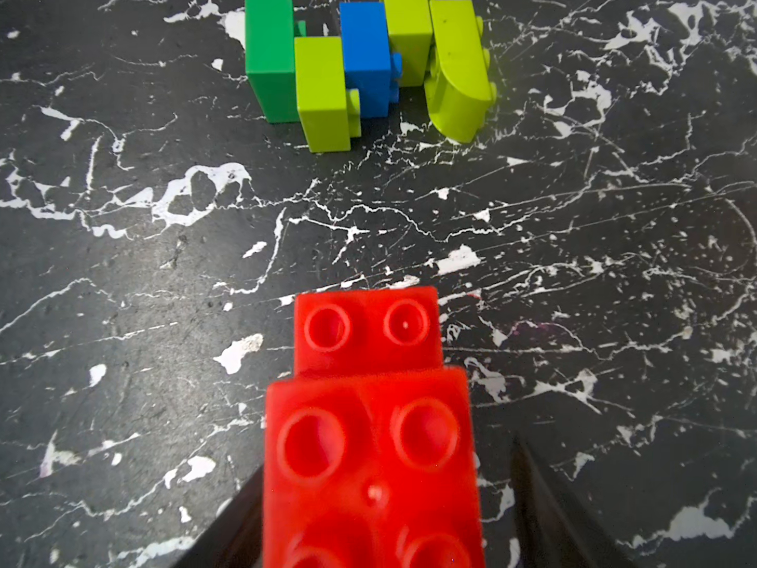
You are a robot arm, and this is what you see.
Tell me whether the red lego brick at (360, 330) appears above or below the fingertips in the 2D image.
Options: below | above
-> above
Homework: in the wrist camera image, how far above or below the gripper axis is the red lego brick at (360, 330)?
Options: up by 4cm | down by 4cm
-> up by 4cm
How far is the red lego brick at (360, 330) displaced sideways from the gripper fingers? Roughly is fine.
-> left by 1cm
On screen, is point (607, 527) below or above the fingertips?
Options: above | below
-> below
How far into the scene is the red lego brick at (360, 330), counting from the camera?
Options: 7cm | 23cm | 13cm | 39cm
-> 7cm
